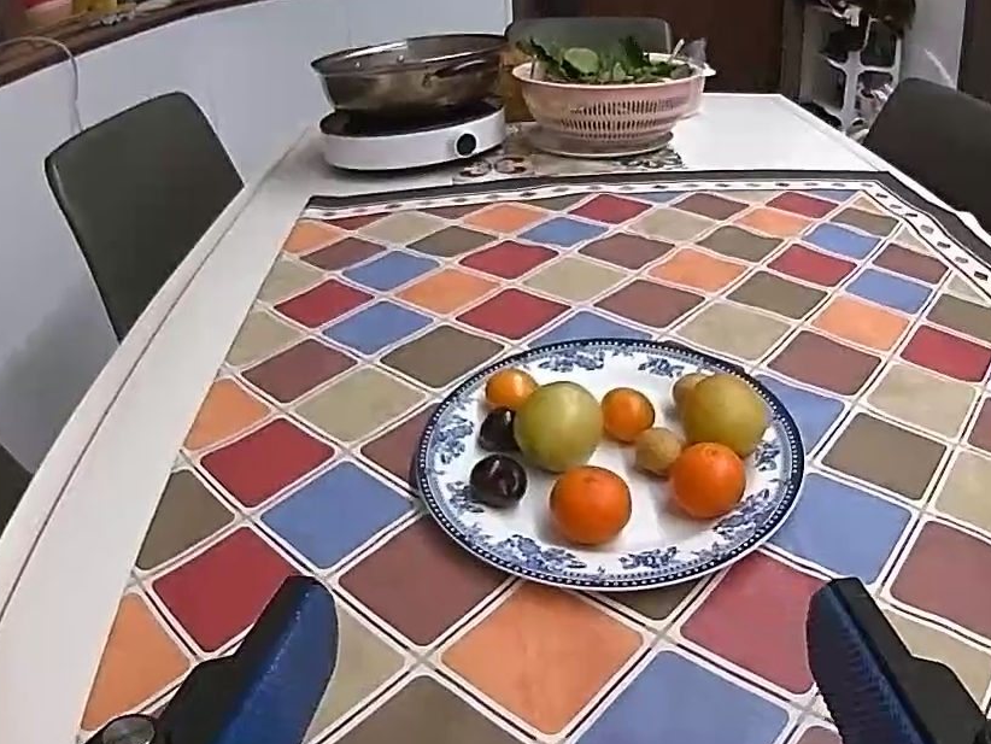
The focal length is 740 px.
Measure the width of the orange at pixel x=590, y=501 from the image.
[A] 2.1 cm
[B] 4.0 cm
B
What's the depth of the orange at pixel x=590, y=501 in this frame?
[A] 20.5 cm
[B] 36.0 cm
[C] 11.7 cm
B
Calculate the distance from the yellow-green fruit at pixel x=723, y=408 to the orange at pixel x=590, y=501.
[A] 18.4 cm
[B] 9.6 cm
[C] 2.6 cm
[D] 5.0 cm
B
